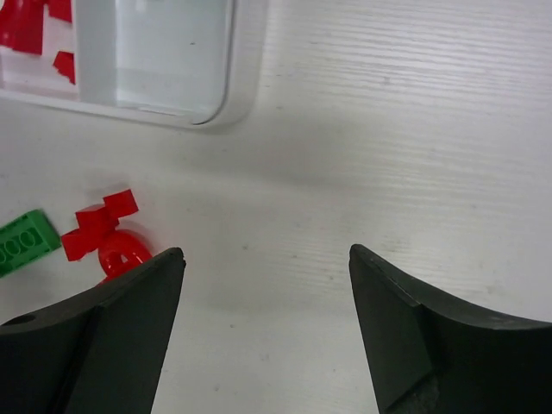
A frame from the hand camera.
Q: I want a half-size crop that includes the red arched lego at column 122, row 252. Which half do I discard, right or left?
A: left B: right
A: B
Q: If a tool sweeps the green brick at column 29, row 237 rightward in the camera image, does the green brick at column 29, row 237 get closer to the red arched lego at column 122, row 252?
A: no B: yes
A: B
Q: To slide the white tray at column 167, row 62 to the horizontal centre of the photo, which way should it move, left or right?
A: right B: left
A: A
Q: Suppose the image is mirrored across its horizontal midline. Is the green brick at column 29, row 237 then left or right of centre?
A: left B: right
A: A
